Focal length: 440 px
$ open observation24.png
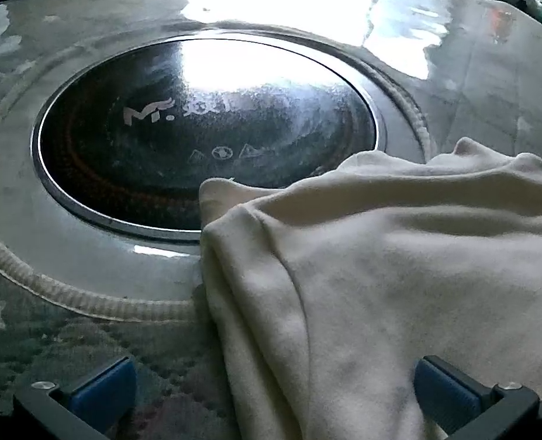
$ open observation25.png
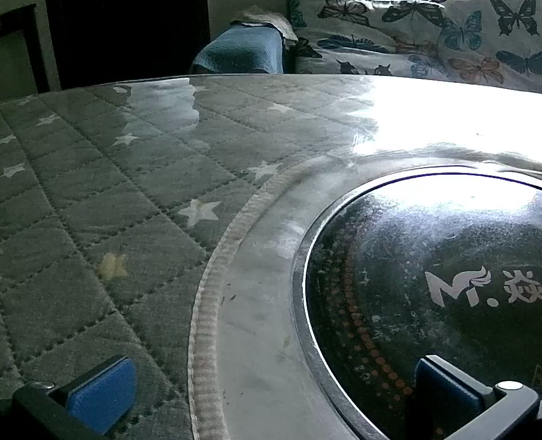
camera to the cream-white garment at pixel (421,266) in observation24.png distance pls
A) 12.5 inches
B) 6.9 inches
B) 6.9 inches
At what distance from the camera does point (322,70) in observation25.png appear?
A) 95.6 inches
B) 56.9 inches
B) 56.9 inches
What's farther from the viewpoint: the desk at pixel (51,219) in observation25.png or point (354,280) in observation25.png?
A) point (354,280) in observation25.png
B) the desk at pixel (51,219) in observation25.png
B) the desk at pixel (51,219) in observation25.png
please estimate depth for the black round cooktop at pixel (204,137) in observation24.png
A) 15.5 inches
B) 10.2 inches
B) 10.2 inches
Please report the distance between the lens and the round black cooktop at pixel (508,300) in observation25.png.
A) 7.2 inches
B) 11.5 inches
A) 7.2 inches
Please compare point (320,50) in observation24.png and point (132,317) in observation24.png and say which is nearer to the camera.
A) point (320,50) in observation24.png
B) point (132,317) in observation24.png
B) point (132,317) in observation24.png
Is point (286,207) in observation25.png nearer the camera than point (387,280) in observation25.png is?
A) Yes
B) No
B) No
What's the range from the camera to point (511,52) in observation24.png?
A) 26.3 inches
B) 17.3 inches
B) 17.3 inches
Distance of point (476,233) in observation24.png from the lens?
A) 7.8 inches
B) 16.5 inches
A) 7.8 inches
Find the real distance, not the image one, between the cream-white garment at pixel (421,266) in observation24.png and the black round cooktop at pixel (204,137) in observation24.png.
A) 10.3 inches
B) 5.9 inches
B) 5.9 inches
